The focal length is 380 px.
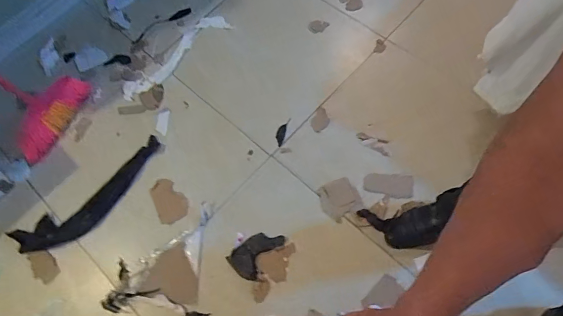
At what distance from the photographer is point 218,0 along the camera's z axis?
147.1 cm

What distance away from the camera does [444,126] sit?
3.942ft

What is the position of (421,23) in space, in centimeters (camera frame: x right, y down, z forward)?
(51.5, -49.5, 139.7)

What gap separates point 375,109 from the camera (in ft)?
4.147

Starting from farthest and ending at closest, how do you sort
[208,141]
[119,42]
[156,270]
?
[119,42], [208,141], [156,270]

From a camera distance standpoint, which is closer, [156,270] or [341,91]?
[156,270]

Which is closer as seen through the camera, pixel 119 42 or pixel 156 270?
pixel 156 270

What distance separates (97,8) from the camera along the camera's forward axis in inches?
56.19

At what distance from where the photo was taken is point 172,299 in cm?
108.1

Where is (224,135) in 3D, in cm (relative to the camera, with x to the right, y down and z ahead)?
(-19.1, -7.7, 126.8)

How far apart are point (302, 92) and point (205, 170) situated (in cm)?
42.8

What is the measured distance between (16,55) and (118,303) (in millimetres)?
981

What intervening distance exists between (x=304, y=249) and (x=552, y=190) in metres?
0.842

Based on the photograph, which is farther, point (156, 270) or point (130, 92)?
point (130, 92)

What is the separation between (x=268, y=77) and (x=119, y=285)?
81.8 centimetres

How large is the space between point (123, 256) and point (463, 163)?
41.89 inches

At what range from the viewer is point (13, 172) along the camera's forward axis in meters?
1.265

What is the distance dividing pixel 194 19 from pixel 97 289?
98.3 centimetres

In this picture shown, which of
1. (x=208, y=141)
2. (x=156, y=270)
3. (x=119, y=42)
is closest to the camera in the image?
(x=156, y=270)

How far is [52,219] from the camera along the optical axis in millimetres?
1263

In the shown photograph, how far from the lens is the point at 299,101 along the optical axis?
1.307 m

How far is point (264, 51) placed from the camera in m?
1.376

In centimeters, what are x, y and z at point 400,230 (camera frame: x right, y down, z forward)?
(34.0, 20.7, 108.5)
